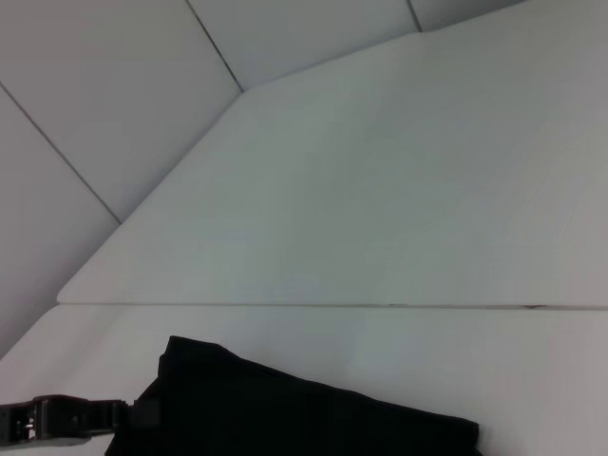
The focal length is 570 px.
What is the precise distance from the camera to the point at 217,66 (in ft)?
3.724

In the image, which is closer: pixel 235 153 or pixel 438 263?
pixel 438 263

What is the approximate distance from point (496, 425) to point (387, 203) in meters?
0.292

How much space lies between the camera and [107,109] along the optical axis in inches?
38.05

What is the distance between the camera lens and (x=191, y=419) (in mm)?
477

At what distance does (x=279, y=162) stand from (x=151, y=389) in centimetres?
39.6

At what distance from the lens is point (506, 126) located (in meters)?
0.604

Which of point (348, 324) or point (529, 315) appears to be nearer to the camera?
point (529, 315)

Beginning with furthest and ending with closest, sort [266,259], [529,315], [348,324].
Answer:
[266,259]
[348,324]
[529,315]

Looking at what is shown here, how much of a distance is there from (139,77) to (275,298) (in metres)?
0.609

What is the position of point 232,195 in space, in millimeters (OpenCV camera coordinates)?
(-111, -50, 823)

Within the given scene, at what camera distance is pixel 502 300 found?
0.426m

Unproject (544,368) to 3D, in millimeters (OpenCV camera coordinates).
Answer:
(148, 87, 367)

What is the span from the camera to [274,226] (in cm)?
69.0

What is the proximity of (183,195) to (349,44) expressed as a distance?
0.391 metres

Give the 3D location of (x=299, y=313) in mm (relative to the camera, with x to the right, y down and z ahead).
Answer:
(-9, 78, 536)

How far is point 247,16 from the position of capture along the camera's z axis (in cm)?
105.0

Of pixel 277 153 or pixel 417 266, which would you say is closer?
pixel 417 266

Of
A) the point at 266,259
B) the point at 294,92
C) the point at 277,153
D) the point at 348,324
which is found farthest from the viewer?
the point at 294,92

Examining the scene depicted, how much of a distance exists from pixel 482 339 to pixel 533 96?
330 millimetres

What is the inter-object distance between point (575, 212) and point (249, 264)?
341 millimetres

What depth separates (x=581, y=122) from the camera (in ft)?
1.792

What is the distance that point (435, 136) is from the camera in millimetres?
663
